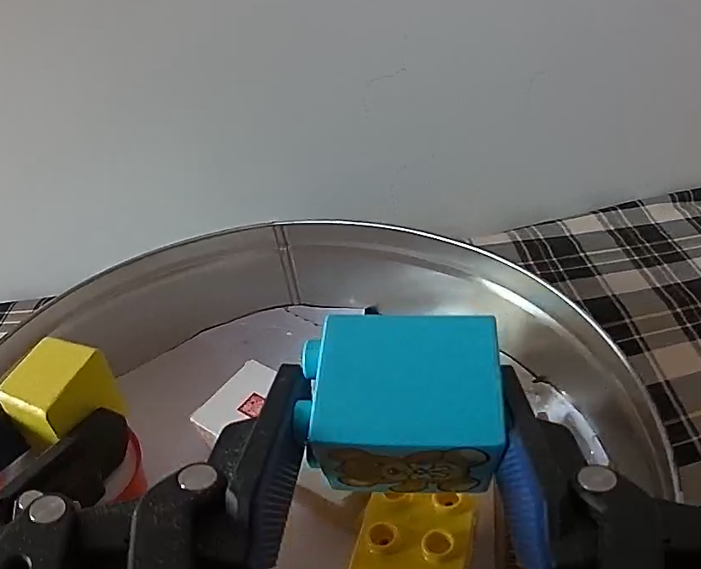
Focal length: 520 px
Input: Which sits closer to the camera, the blue brick seen at (407, 383) or the metal tray seen at (598, 372), in this frame? Tell me briefly.
Output: The blue brick is closest.
Input: depth of the surface at (35, 371)
No need to be exact. Tell me briefly.
Output: It's roughly 128 millimeters from the lens.
Input: What depth does the camera see the surface at (473, 1) at? No need to be exact. Tell me briefly.
Output: I'd say 260 millimeters.
Input: Where along the depth axis is the surface at (12, 2), counting from the camera? No need to be exact. Tell me briefly.
Output: It's roughly 243 millimeters from the lens.
